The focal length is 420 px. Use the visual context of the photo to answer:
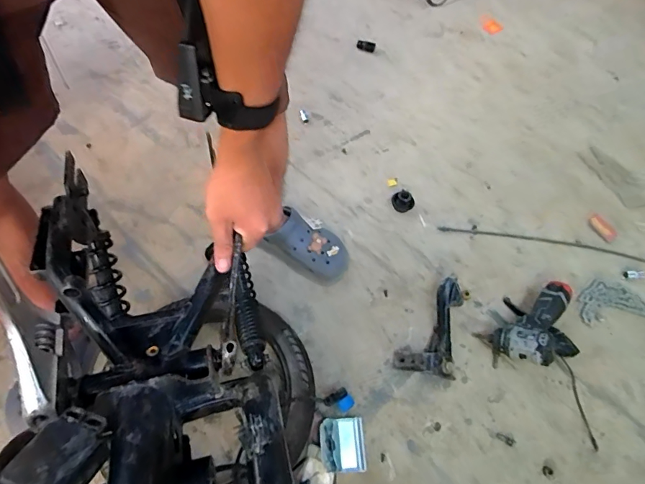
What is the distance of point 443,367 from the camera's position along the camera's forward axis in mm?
792

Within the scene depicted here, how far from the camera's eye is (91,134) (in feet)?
3.42

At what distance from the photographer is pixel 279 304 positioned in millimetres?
860

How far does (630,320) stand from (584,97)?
0.71m

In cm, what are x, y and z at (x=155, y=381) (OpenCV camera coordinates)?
(-14.1, 11.8, 35.0)

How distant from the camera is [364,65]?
1282 millimetres

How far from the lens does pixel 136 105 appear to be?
3.773ft

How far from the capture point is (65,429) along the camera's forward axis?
0.990 feet

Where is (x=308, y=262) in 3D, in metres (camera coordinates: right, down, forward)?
(-0.030, 0.043, 0.875)

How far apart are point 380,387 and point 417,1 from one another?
4.236 ft

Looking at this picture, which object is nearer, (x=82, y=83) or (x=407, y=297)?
(x=407, y=297)

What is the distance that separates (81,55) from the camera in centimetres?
119.2

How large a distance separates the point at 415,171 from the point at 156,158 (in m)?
0.66

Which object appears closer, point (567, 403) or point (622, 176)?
point (567, 403)

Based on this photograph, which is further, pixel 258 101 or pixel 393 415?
pixel 393 415

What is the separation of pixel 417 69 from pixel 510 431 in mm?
1046

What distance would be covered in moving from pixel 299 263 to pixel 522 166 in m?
0.67

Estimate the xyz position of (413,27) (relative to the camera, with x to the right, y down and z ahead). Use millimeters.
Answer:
(302, -712, 1383)

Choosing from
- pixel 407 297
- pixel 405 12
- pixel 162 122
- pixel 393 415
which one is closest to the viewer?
pixel 393 415

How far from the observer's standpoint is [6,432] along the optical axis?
70.6 cm

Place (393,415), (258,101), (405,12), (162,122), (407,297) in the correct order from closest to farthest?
(258,101) < (393,415) < (407,297) < (162,122) < (405,12)

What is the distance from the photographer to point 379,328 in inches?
33.51

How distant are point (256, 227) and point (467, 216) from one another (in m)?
0.73
